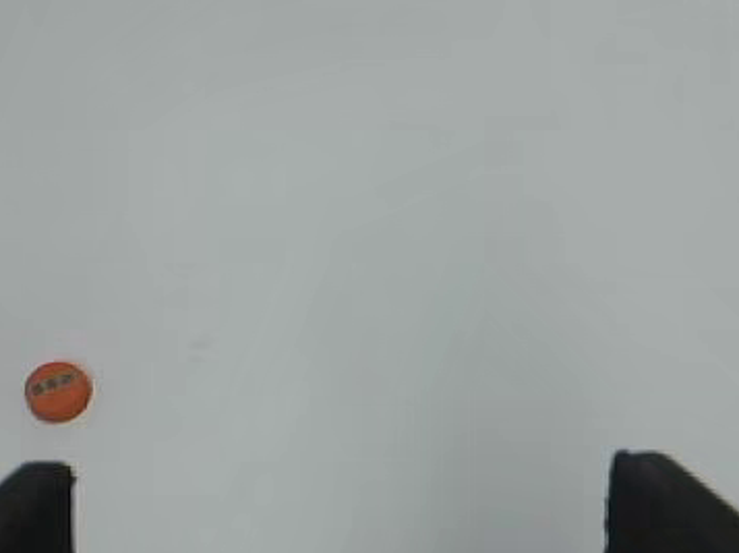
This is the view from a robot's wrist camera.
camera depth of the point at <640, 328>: 52.1 cm
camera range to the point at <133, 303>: 52.7 cm
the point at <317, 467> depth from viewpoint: 47.2 cm
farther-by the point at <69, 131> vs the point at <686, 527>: 50.0 cm
